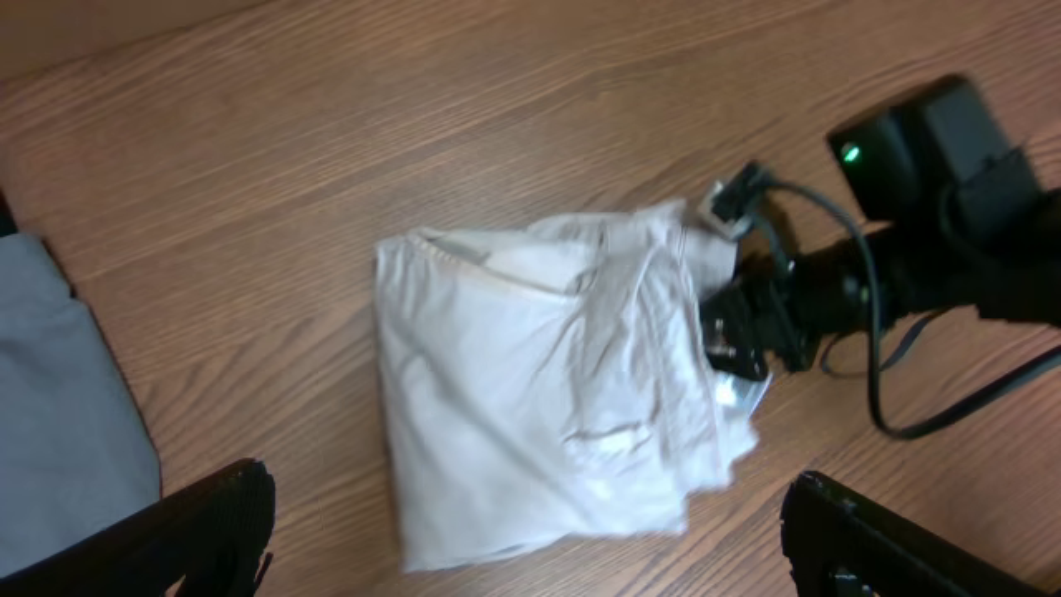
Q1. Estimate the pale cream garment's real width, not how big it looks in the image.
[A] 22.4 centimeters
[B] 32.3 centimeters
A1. [A] 22.4 centimeters

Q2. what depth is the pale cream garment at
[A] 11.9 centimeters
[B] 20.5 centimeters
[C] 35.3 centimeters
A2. [C] 35.3 centimeters

